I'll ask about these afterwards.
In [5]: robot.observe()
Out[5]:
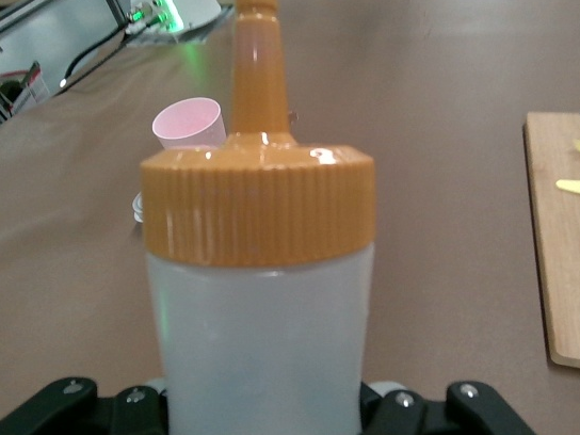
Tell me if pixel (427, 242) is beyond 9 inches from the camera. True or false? True
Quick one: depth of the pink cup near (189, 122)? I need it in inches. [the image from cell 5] 18
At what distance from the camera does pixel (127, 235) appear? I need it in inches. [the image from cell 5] 21
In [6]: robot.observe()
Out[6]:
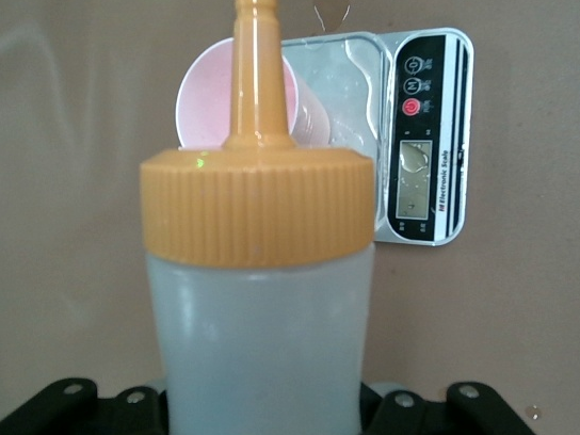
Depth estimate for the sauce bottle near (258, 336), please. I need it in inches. 3
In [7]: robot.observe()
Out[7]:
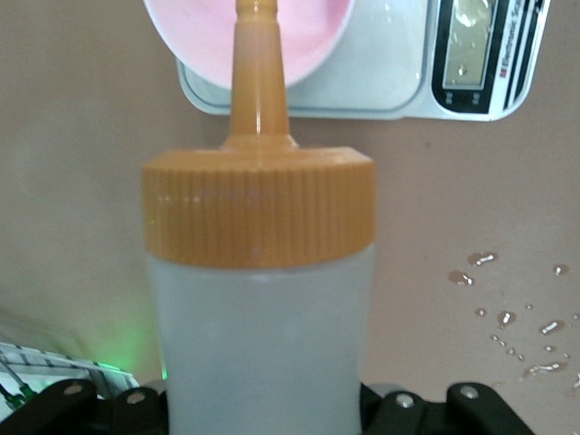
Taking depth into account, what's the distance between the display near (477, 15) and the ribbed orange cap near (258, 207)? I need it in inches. 8
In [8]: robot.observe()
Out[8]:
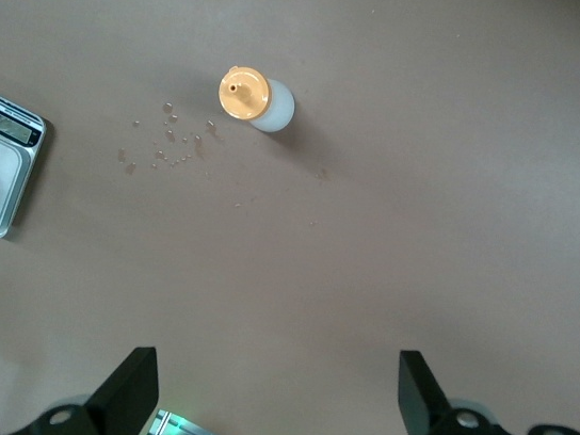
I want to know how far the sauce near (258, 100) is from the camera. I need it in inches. 17
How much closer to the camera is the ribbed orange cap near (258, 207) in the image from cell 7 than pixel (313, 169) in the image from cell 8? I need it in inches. 21
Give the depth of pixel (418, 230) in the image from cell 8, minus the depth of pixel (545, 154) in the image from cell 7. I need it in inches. 14
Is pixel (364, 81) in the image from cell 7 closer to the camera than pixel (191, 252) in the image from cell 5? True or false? False
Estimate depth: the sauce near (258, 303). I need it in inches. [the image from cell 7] 3
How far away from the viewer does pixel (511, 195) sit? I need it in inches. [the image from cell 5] 18
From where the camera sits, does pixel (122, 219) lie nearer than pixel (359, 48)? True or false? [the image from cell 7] False
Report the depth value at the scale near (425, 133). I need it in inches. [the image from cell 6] 11
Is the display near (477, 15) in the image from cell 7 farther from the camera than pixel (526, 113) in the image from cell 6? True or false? False
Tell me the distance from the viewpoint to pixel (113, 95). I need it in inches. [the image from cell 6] 17
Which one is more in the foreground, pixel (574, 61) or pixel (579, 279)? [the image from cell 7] pixel (574, 61)
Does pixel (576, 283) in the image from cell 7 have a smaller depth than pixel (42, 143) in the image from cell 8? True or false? True
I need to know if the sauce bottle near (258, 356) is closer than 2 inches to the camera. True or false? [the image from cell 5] False
